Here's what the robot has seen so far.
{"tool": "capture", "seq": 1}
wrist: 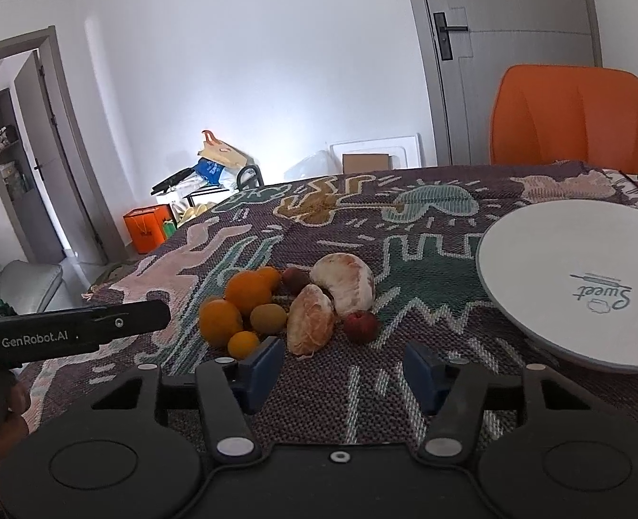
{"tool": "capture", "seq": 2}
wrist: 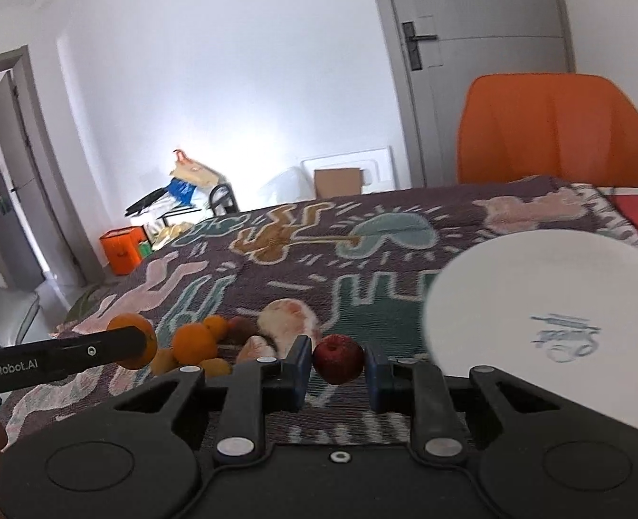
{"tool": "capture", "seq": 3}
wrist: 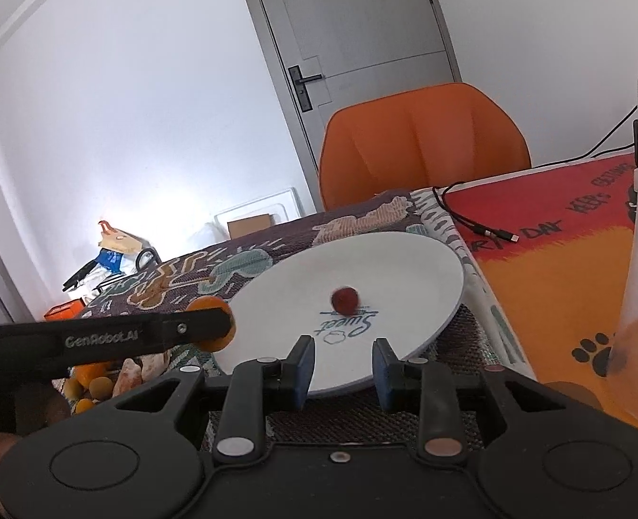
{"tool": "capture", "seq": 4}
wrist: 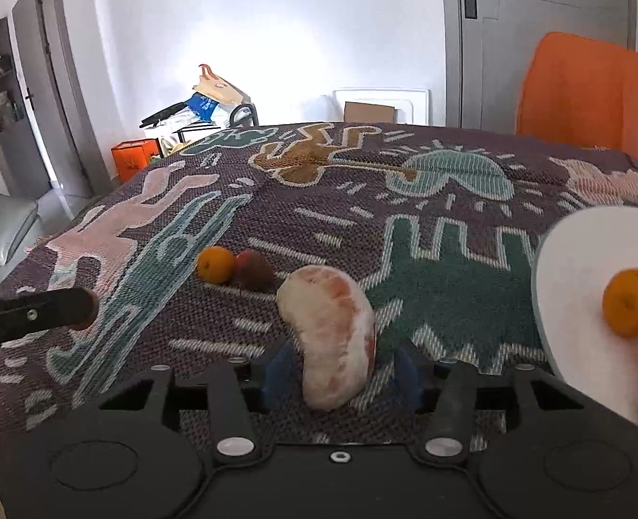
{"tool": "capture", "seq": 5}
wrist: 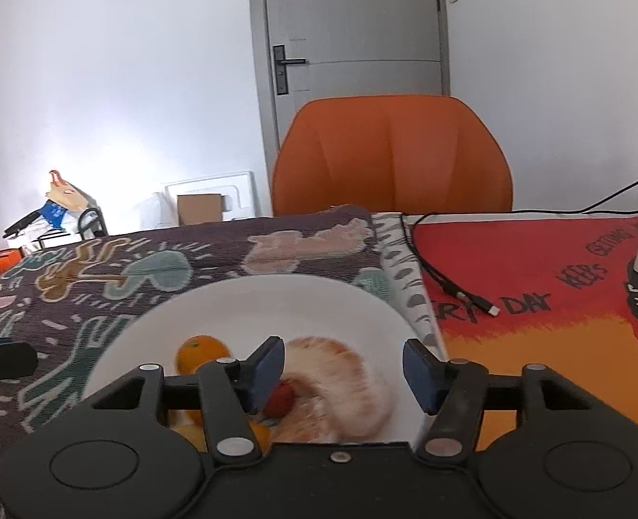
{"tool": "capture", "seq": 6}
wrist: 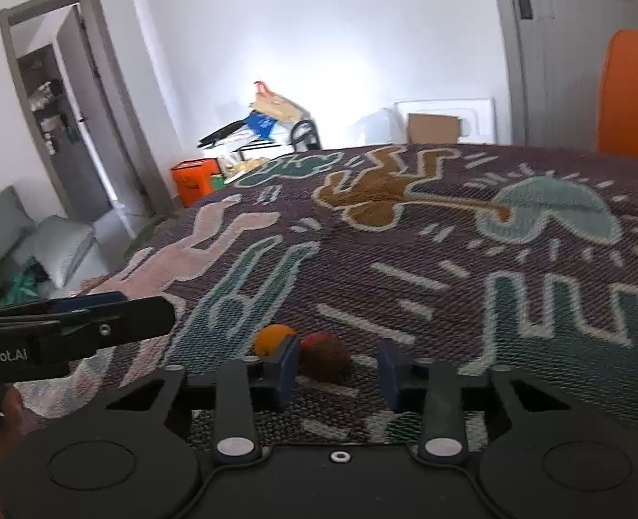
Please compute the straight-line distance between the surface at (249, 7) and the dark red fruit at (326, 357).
Around 200.7 cm.
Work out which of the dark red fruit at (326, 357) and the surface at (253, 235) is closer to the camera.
The dark red fruit at (326, 357).
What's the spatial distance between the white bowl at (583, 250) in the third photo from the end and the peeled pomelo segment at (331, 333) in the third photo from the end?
Around 15.2 cm.
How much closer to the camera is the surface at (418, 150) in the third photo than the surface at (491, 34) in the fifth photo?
16.5 cm.
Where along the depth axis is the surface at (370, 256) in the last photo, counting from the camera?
Around 24.0 cm.
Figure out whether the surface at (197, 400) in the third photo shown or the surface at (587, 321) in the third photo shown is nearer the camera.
The surface at (197, 400) in the third photo shown.
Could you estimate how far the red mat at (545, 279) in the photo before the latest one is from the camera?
Around 30.7 cm.
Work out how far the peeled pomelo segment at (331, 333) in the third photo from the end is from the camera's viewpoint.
Around 13.6 cm.
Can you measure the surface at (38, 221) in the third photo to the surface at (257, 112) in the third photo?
Around 182.8 cm.
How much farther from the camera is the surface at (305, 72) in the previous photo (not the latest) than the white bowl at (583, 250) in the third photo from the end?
128.4 cm.
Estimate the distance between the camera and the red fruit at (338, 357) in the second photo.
Around 11.6 cm.
